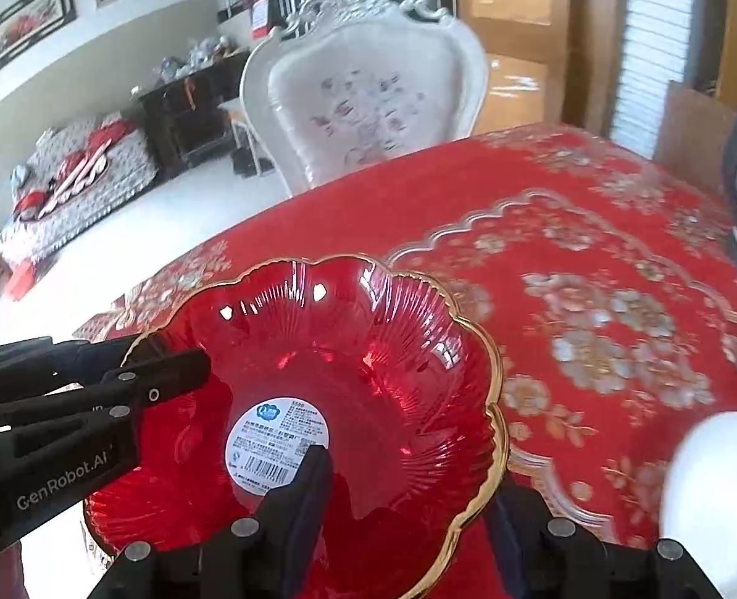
Find the distance between the spot at pixel (129, 120) and the camera. I need it in millimetres. Roughly is fine. Tell me briefly.
Answer:
The depth is 2675 mm.
Find the distance between the spot at pixel (403, 286) and the camera. I need it in millimetres. Roughly is fine. Tell me briefly.
Answer:
The depth is 156 mm.
Find the distance between the spot at pixel (295, 216) and the camera. I need it in millimetres. Roughly is fine. Tell me briefly.
Answer:
The depth is 397 mm.
Find the distance between the spot at pixel (691, 539) and the camera. I need it in millimetres. Roughly is fine. Tell me briefly.
Answer:
The depth is 119 mm.
Find the distance between the spot at pixel (642, 483) and the camera. I need it in millimetres. Roughly is fine. Tell me briefly.
Answer:
The depth is 155 mm.
